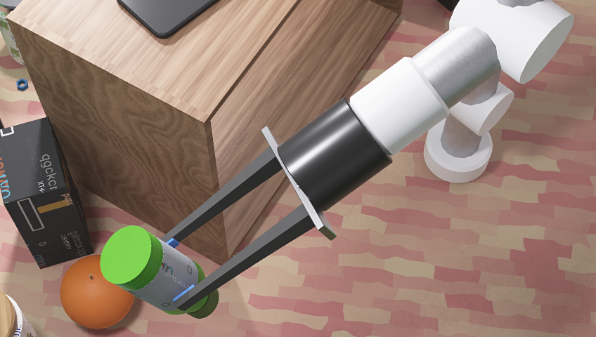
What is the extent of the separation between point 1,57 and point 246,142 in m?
0.337

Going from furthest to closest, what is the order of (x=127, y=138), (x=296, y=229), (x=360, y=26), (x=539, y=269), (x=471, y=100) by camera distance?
1. (x=360, y=26)
2. (x=539, y=269)
3. (x=471, y=100)
4. (x=127, y=138)
5. (x=296, y=229)

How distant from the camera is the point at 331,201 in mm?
708

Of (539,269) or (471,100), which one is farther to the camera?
(539,269)

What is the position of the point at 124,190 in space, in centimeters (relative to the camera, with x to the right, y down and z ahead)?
(-19.0, 2.4, 108.4)

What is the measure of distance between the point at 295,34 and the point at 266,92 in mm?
94

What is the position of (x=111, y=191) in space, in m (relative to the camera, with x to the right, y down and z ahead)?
(-0.210, 0.026, 1.111)

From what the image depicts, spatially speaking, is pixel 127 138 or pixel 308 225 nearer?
pixel 308 225

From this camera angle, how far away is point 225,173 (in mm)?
1157

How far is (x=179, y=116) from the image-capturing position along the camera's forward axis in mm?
851

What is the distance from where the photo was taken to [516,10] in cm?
66.8

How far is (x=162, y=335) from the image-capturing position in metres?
1.070

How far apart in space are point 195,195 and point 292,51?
32.8 cm

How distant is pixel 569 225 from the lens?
1.138 m

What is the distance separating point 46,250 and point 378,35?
49.2cm

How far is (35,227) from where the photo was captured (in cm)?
102.2

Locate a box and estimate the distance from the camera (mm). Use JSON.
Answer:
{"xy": [42, 194], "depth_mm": 970}

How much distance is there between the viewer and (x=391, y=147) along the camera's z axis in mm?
697
